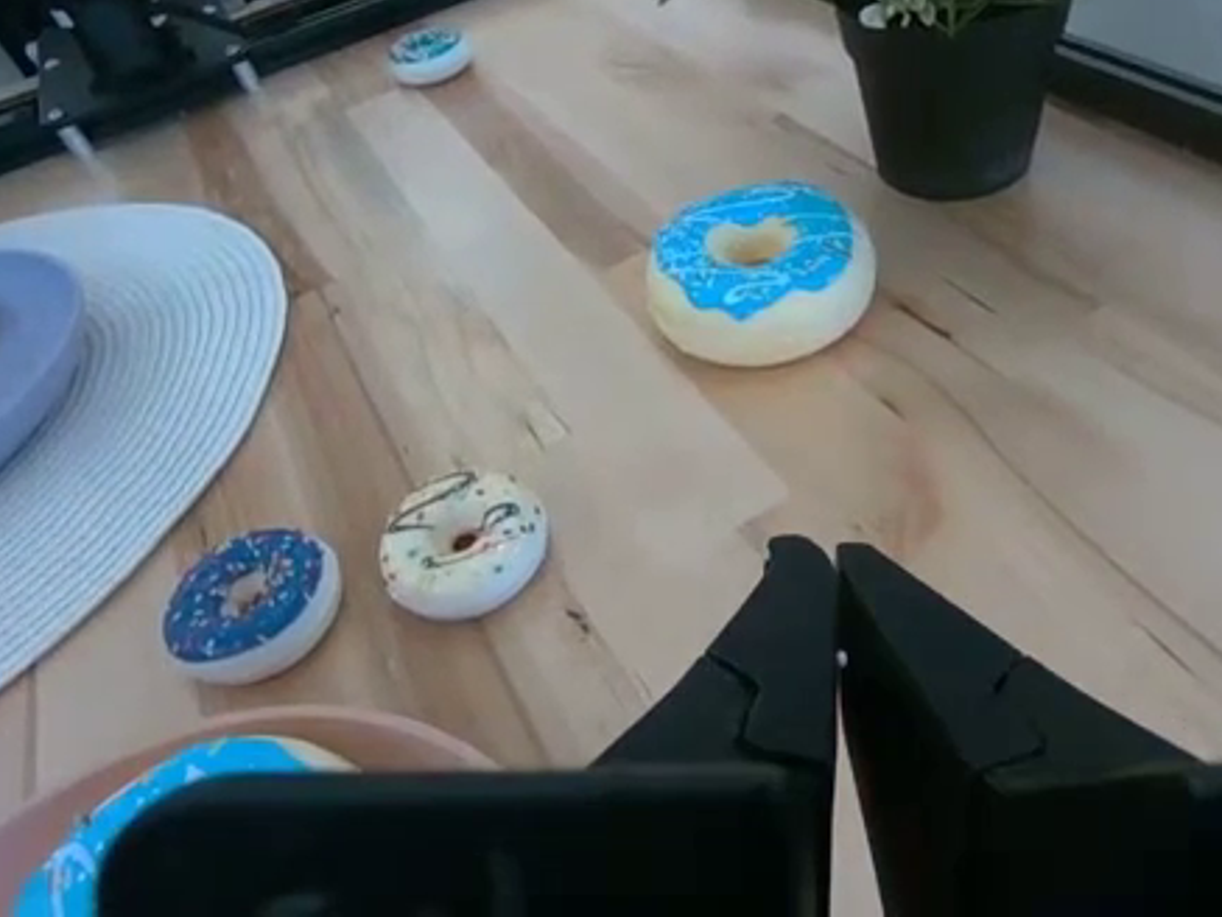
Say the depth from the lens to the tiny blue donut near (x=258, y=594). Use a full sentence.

The distance between the lens and the tiny blue donut near (x=258, y=594) is 25.7 centimeters.

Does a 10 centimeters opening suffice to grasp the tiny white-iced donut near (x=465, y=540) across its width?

Yes

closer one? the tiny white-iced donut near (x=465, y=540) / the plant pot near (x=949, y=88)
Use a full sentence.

Of the plant pot near (x=949, y=88) and the tiny white-iced donut near (x=465, y=540), the one nearer the lens is the tiny white-iced donut.

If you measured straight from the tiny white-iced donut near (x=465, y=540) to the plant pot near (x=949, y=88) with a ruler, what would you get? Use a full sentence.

A string stretched from the tiny white-iced donut near (x=465, y=540) to the plant pot near (x=949, y=88) would measure 22.7 centimeters.

